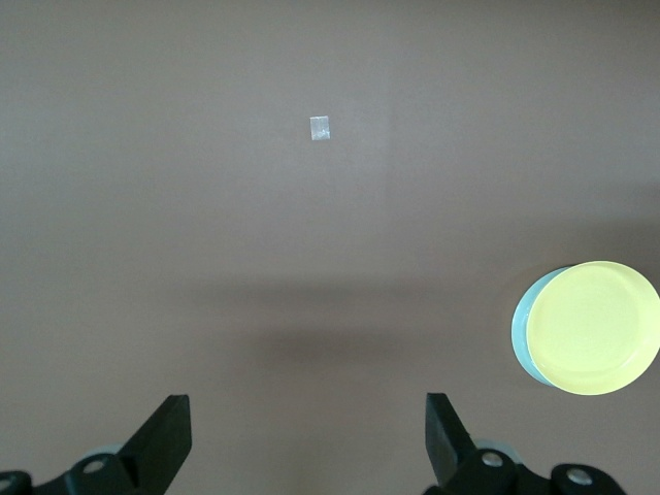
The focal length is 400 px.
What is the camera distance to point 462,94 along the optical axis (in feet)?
1.701

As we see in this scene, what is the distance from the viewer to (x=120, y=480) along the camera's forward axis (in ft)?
0.320

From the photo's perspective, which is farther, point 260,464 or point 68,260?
point 260,464

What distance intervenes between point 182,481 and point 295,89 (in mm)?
583

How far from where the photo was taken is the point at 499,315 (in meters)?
0.558

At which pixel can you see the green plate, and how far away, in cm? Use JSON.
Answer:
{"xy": [596, 328], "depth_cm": 54.6}

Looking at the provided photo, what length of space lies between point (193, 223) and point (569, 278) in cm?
51.4

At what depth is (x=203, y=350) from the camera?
1.845 feet

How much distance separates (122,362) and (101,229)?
7.48 inches

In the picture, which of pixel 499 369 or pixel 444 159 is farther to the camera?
pixel 499 369

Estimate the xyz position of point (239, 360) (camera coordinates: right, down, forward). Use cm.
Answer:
(-13.2, 15.3, 56.4)

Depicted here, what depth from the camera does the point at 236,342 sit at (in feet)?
1.840

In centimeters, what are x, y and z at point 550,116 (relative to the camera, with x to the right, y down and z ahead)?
(28.6, -17.9, 52.3)

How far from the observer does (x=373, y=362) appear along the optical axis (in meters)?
0.565

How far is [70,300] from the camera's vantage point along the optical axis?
1.811 ft

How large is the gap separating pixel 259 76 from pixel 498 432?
1.967 ft

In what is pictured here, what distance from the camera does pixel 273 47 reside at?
0.510 m
